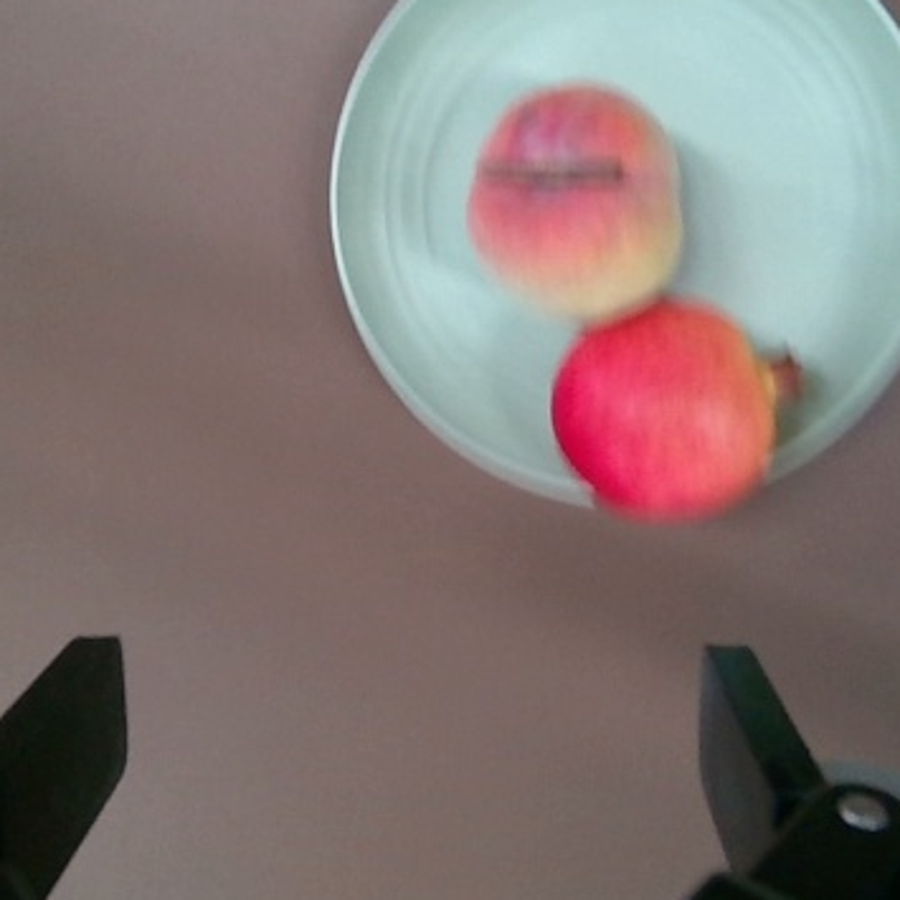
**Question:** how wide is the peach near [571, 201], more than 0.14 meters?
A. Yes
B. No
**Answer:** B

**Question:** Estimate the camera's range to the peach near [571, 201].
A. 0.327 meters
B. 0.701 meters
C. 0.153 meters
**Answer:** A

